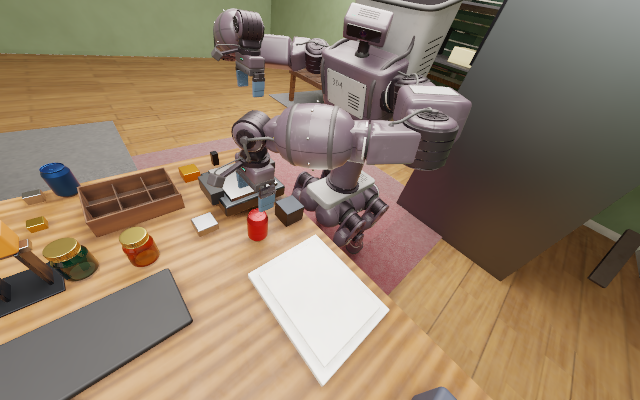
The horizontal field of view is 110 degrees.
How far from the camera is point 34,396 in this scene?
36.9 cm

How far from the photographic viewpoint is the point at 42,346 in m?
0.415

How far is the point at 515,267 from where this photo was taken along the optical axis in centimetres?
162.6

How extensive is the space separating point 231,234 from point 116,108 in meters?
3.058

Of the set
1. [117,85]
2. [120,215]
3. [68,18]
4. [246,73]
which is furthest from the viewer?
[68,18]

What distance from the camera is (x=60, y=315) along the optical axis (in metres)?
0.468

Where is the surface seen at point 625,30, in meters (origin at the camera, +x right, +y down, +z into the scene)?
(1.339, -0.743, 0.986)

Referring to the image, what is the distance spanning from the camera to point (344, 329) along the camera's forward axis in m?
0.523

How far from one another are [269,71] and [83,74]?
2965mm

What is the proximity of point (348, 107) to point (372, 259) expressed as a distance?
1.140 m

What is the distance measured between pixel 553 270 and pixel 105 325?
2.876 m

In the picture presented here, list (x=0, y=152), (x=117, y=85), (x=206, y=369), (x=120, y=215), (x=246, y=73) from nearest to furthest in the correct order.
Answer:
(x=206, y=369), (x=120, y=215), (x=246, y=73), (x=0, y=152), (x=117, y=85)

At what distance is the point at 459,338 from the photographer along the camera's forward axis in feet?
4.470

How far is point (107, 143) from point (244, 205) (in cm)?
225.3

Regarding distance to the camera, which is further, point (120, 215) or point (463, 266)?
point (463, 266)

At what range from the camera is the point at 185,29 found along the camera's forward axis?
4.261 metres

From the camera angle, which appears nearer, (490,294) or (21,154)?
(490,294)

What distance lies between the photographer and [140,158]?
79.23 inches

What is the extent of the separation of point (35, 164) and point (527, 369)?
11.969 ft

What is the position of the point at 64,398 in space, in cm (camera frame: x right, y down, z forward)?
(-42.6, 33.1, 37.5)

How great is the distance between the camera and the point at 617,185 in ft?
3.781

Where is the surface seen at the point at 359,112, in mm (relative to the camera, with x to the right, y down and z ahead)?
(151, -335, 862)
